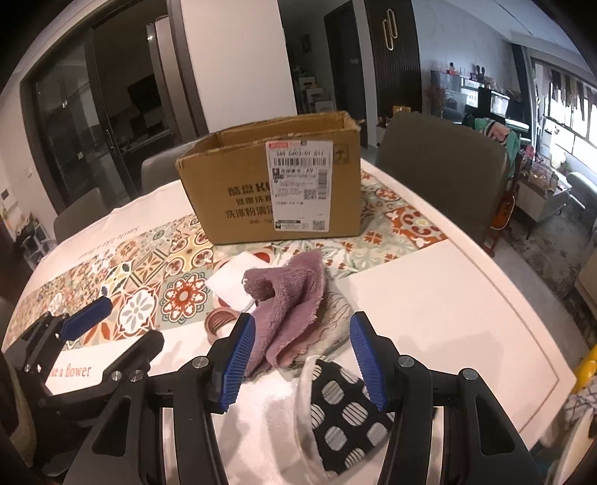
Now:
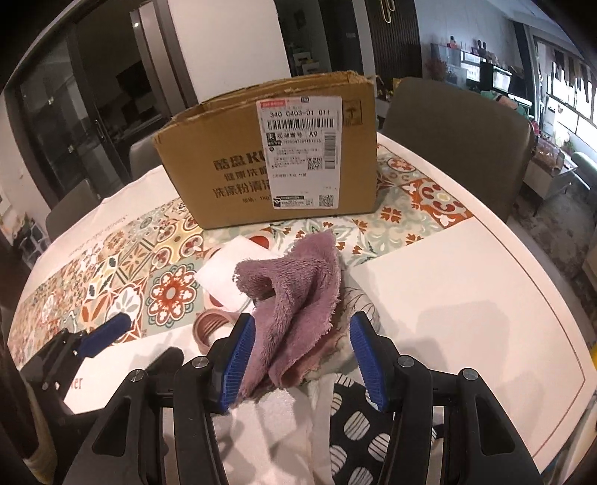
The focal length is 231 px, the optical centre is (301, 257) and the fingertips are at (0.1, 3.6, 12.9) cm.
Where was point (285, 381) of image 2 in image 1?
[279, 361]
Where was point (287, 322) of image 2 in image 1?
[283, 313]
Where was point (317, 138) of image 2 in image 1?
[312, 174]
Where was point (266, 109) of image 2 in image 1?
[273, 149]
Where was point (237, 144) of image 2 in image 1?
[248, 175]
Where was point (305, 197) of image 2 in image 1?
[302, 221]
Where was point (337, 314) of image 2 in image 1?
[321, 310]
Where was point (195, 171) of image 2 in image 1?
[211, 195]
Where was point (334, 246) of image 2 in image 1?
[321, 260]
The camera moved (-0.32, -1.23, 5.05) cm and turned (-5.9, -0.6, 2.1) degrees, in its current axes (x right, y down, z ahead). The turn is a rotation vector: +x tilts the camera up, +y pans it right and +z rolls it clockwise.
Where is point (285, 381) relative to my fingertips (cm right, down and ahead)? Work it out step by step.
In image 1: (279, 361)
Lens distortion: too large to triangulate
Depth ≈ 13.6 cm
Right of the camera ≈ -1.1 cm
Down from the camera ≈ 8.2 cm
Offset = (right, down, depth) - fingertips = (-1.1, 8.2, 13.6) - (0.1, 3.6, 12.9) = (-1.2, 4.6, 0.7) cm
Between the fingers? no
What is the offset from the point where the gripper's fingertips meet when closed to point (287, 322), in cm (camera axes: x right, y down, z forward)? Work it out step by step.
In image 1: (283, 313)
Lens distortion: small
Corrected for the turn = (283, 313) rotated by (5.9, 0.6, -2.1) degrees = (287, 289)
Parallax in y = 289 - 322 = -33 px
Pixels from centre = 289 - 257 = 32 px
Depth = (focal length · move down - pixels from centre · move ahead) / parallax = (231 · (-1.23) - 32 · 5.05) / (-33) = (-284.13 - 161.6) / (-33) = -445.73 / (-33) = 13.5 cm
Right of the camera = (x - centre x) · depth / focal length = (287 - 301) · 13.5 / 231 = -0.8 cm
Down from the camera = (y - centre y) · depth / focal length = (322 - 257) · 13.5 / 231 = 3.8 cm
Offset = (right, down, depth) - fingertips = (-0.8, 3.8, 13.5) - (0.1, 3.6, 12.9) = (-0.9, 0.2, 0.6) cm
Between the fingers? yes
